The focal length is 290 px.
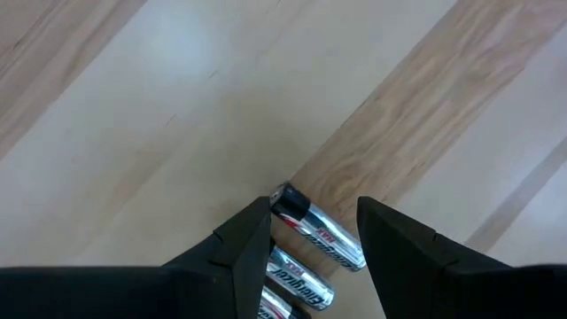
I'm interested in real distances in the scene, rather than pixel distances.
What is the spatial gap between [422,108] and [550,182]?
86 mm

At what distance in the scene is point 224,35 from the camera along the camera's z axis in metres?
0.11

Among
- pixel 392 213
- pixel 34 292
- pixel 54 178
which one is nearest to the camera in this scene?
pixel 34 292

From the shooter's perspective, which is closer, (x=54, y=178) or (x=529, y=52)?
(x=54, y=178)

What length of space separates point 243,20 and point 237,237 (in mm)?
83

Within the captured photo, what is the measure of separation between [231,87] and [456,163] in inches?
4.36

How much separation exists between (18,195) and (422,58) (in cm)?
17.3

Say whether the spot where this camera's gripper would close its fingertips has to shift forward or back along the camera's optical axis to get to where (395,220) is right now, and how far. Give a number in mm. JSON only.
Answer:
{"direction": "back", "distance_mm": 26}

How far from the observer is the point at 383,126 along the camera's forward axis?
0.13 meters

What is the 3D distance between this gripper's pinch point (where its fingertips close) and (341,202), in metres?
0.03

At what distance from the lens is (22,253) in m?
0.11

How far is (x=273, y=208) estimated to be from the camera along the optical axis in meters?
0.12

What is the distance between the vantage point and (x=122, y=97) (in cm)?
10.9

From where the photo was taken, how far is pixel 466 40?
0.413 ft

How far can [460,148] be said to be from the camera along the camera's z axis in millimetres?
136

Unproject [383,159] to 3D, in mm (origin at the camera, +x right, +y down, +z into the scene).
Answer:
(44, -1, 131)

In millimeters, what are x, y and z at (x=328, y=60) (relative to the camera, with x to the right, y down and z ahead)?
(17, -42, 118)

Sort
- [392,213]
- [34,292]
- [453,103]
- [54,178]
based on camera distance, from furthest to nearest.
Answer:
1. [453,103]
2. [54,178]
3. [392,213]
4. [34,292]

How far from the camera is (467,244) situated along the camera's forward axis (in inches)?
5.82

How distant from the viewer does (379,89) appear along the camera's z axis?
12.4cm

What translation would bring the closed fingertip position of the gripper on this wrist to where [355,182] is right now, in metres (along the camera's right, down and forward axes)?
(0.022, -0.010, 0.022)

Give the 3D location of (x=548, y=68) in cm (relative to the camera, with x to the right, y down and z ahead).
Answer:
(12.5, -4.4, 13.5)

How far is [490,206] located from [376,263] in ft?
0.33

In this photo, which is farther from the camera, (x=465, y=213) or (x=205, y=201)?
(x=465, y=213)

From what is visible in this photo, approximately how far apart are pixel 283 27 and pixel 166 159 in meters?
0.07

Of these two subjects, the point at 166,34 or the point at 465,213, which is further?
the point at 465,213

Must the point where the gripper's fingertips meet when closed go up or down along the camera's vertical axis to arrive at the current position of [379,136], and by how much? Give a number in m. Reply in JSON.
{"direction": "up", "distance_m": 0.030}
